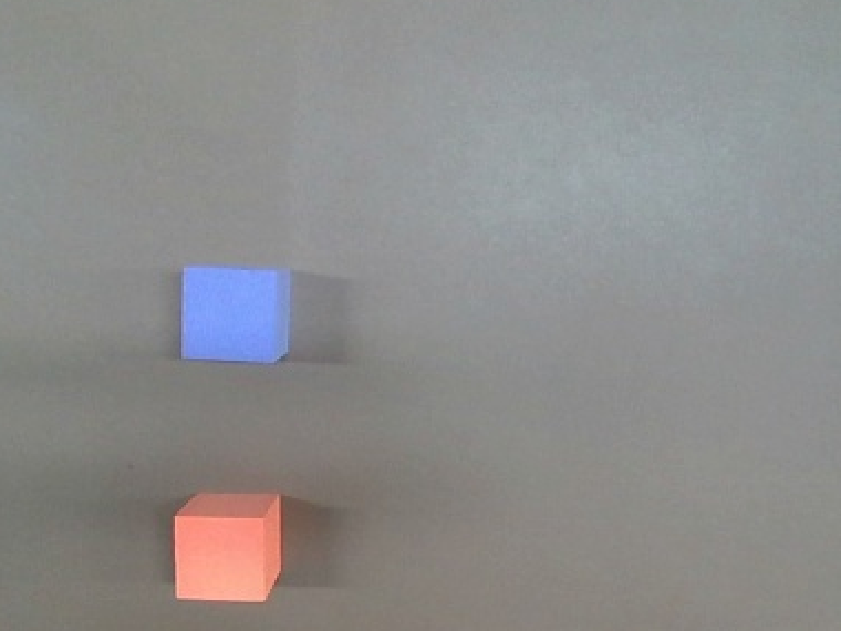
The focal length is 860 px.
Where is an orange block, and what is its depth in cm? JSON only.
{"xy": [226, 534], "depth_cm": 58.0}
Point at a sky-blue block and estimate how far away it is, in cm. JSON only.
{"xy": [231, 304], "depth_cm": 55.6}
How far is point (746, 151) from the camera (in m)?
0.593
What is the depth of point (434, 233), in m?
0.605
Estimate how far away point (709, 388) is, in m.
0.623
